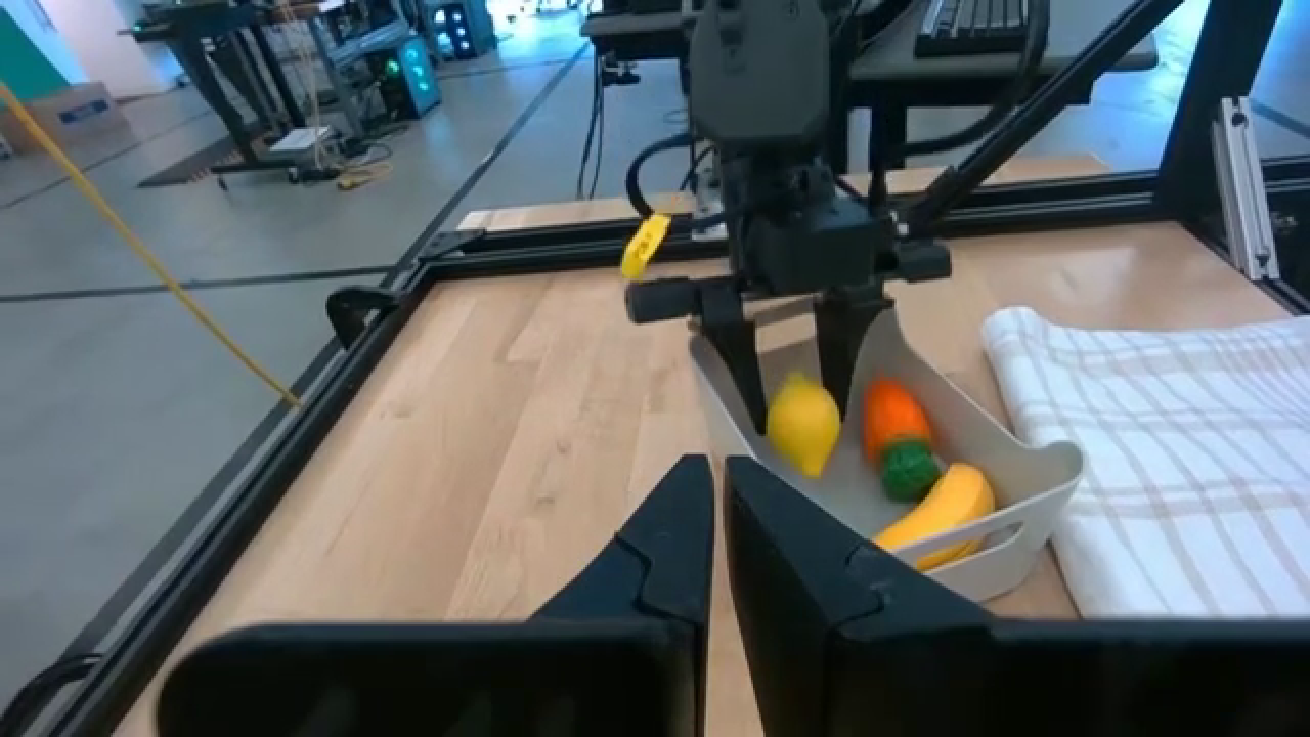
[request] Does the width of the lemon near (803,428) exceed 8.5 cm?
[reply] no
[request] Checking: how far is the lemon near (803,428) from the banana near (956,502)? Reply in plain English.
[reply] About 8.7 cm, straight-line.
